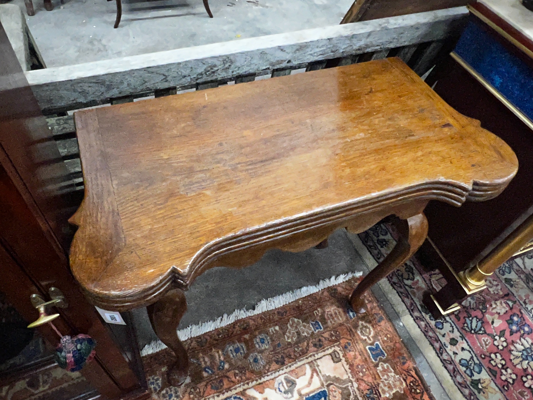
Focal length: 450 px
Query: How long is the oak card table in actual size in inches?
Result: 31.8 in.
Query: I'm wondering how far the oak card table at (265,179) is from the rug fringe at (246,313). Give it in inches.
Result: It comes to 25.2 in.
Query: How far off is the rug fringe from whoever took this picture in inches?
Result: Roughly 52.2 in.
